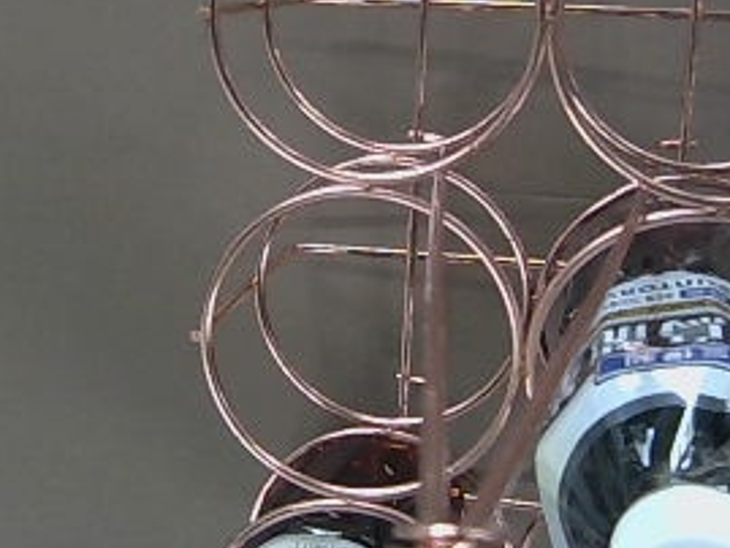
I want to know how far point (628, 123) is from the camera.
Around 17.9 inches

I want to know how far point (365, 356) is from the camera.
Around 18.5 inches

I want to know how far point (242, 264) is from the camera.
Around 18.4 inches

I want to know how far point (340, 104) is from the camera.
Around 18.0 inches

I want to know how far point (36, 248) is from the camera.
Around 18.5 inches

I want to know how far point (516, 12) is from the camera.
Around 17.7 inches

